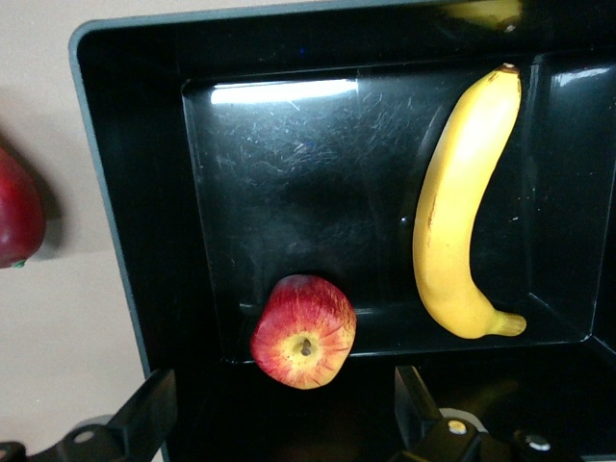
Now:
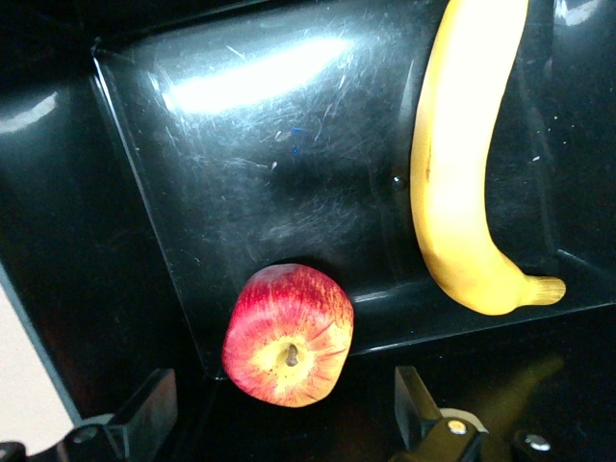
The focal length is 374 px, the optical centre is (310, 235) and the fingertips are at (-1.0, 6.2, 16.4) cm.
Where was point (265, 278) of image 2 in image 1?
[291, 284]
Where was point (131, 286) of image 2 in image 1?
[186, 276]
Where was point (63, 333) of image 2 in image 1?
[146, 306]
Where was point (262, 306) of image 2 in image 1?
[290, 306]
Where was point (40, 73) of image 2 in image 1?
[148, 105]
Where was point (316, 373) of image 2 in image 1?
[324, 363]
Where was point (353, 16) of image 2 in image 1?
[388, 91]
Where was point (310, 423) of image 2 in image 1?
[309, 405]
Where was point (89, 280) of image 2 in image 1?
[163, 267]
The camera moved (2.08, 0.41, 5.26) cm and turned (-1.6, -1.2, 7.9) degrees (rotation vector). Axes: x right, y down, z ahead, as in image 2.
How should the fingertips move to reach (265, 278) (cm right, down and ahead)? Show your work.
In image 1: (291, 284)
Lens distortion: small
With the camera's turn undone = (291, 284) rotated by (1.6, 1.2, -7.9) degrees = (305, 275)
Disparity in x = 305 - 265 = 40 px
Pixels from centre = 305 - 310 = -5 px
Depth = (focal length · move right - pixels from centre · move ahead) / disparity = (374 · 2.08 - (-5) · 5.26) / 40 = (777.92 - (-26.3)) / 40 = 804.22 / 40 = 20.1 cm
Right of the camera = (x - centre x) · depth / focal length = (265 - 310) · 20.1 / 374 = -2.4 cm
Down from the camera = (y - centre y) · depth / focal length = (278 - 235) · 20.1 / 374 = 2.3 cm
Offset = (right, down, depth) - fingertips = (-2.4, 2.3, 20.1) - (-1.0, 6.2, 16.4) = (-1.4, -3.9, 3.7) cm
Between the fingers? no
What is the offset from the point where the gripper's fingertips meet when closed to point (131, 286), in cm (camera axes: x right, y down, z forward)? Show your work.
In image 1: (186, 276)
Lens distortion: small
With the camera's turn undone = (186, 276) rotated by (1.6, 1.2, -7.9) degrees = (201, 281)
Disparity in x = 201 - 131 = 70 px
Pixels from centre = 201 - 310 = -109 px
Depth = (focal length · move right - pixels from centre · move ahead) / disparity = (374 · 2.08 - (-109) · 5.26) / 70 = (777.92 - (-573.34)) / 70 = 1351.26 / 70 = 19.3 cm
Right of the camera = (x - centre x) · depth / focal length = (131 - 310) · 19.3 / 374 = -9.2 cm
Down from the camera = (y - centre y) · depth / focal length = (286 - 235) · 19.3 / 374 = 2.6 cm
Offset = (right, down, depth) - fingertips = (-9.2, 2.6, 19.3) - (-1.0, 6.2, 16.4) = (-8.2, -3.6, 2.9) cm
Between the fingers? no
